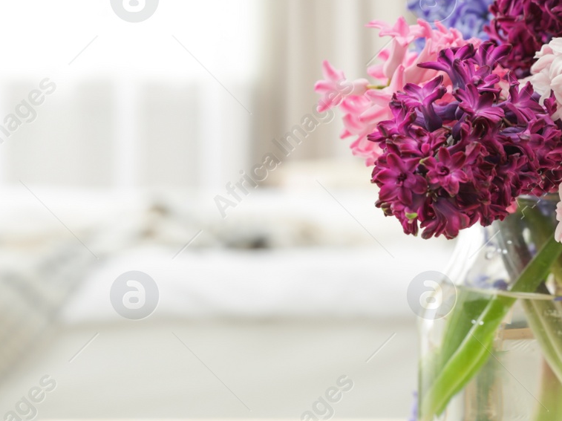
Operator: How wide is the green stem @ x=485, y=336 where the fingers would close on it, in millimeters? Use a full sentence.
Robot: The estimated width of the green stem @ x=485, y=336 is 13 mm.
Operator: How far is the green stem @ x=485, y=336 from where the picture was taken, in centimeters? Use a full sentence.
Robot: The estimated depth of the green stem @ x=485, y=336 from the camera is 71.0 cm.
